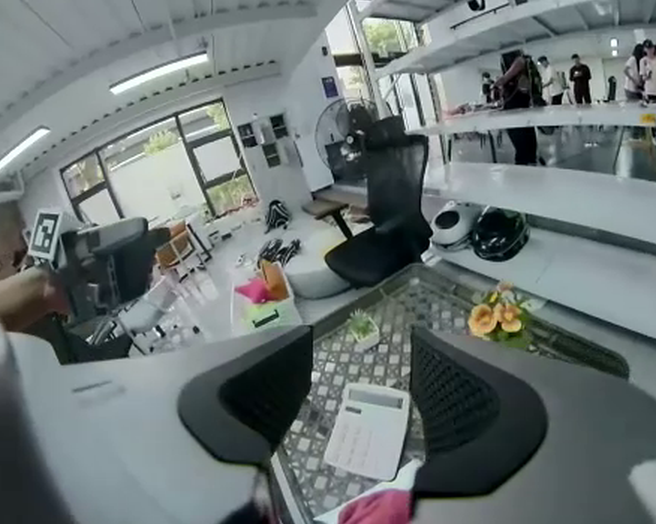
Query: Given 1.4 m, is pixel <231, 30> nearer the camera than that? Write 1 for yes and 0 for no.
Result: 0
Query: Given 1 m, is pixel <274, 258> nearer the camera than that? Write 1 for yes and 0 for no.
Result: 0
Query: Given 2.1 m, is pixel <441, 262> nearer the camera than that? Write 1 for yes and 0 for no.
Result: 1
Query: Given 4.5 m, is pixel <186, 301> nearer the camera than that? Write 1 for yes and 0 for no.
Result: 1
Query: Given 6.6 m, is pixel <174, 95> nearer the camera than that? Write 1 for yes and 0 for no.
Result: 1
